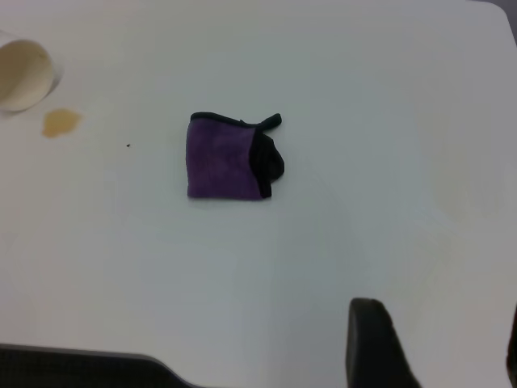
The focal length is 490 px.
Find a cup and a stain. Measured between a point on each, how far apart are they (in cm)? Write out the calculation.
Cup: pixel (27, 68), depth ≈ 62.1 cm
Stain: pixel (61, 121), depth ≈ 60.7 cm
Difference in the image plane ≈ 8.3 cm
Depth difference = 62.1 - 60.7 = 1.4 cm
Distance = √(difference in the image plane² + depth difference²) = √(8.3² + 1.4²) = 8.4 cm
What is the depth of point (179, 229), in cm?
53.4
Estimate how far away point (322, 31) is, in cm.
71.5
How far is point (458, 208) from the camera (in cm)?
56.2
